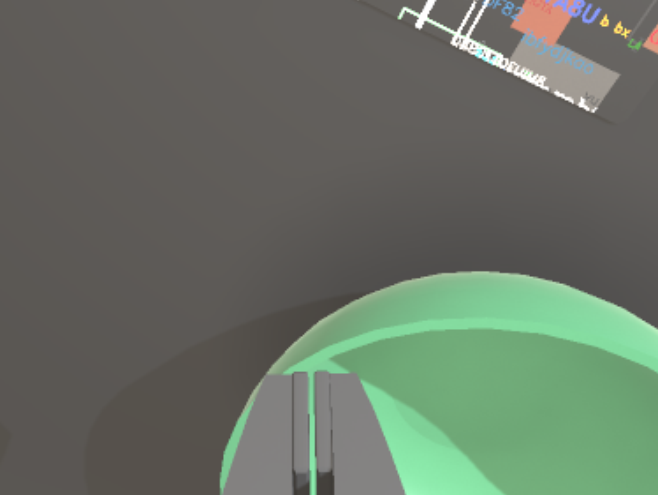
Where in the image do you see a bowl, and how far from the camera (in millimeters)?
(535, 439), 263 millimeters

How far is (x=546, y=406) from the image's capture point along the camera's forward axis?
254 millimetres

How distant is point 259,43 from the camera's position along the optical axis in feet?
0.682

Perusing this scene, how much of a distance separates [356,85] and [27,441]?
0.687ft

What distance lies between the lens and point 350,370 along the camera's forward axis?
25.3cm

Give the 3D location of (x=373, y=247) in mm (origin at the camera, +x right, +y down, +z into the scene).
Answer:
(14, 0, 237)

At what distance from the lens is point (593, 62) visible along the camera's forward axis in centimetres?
19.7

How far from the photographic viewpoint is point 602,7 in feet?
0.623

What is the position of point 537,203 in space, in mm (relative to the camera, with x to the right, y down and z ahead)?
(60, -13, 221)

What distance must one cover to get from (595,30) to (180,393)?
0.615ft

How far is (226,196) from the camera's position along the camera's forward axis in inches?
9.26

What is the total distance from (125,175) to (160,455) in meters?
0.126

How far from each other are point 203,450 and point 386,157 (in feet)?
0.482

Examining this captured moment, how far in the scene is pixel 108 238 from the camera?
25.1 cm

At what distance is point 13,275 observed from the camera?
26.5cm
